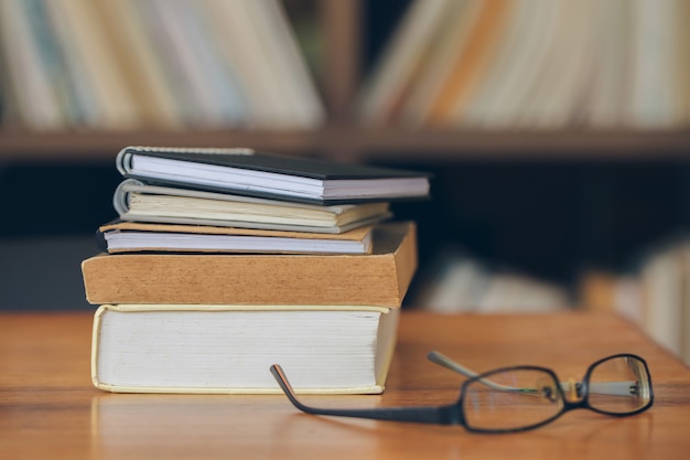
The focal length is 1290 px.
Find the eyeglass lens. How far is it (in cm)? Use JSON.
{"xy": [511, 399], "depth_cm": 64.0}
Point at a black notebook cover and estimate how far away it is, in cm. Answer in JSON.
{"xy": [267, 167], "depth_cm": 64.9}
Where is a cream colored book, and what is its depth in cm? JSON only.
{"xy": [241, 349], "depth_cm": 65.6}
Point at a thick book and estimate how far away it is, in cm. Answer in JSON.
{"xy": [260, 275], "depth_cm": 64.1}
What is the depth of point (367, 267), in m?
0.632
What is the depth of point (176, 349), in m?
0.658
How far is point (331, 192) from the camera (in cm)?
65.0
